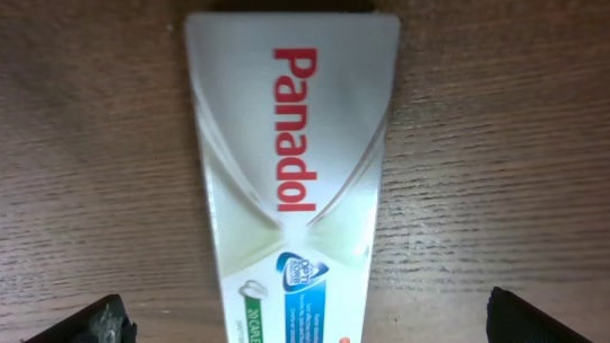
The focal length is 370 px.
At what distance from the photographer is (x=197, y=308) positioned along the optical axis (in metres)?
0.157

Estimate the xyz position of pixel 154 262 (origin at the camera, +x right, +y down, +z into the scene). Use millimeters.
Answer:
(-61, 37, 145)

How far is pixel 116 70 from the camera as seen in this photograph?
0.112 m

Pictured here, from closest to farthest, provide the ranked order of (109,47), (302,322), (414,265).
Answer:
1. (109,47)
2. (302,322)
3. (414,265)

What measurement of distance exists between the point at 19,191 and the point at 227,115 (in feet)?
0.300

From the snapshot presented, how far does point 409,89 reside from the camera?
119 millimetres

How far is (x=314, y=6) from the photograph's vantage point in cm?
10.7

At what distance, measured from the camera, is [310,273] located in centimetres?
12.2

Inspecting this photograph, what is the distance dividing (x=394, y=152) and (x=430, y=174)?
17 mm

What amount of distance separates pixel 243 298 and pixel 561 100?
0.126m

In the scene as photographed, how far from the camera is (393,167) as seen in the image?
0.132 m

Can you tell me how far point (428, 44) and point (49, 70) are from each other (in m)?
0.117

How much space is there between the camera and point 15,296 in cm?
14.9

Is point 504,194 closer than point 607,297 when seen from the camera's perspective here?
Yes

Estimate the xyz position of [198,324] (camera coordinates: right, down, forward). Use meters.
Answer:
(-0.048, 0.069, 0.161)

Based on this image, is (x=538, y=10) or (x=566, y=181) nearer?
(x=538, y=10)

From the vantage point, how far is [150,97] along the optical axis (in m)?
0.116

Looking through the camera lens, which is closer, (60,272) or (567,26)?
(567,26)

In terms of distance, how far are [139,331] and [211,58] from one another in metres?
0.134

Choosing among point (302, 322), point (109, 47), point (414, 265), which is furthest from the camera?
point (414, 265)

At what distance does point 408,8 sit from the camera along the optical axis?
10.9cm

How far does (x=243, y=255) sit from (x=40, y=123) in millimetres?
80

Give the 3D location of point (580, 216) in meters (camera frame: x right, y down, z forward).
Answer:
(0.107, 0.018, 0.145)
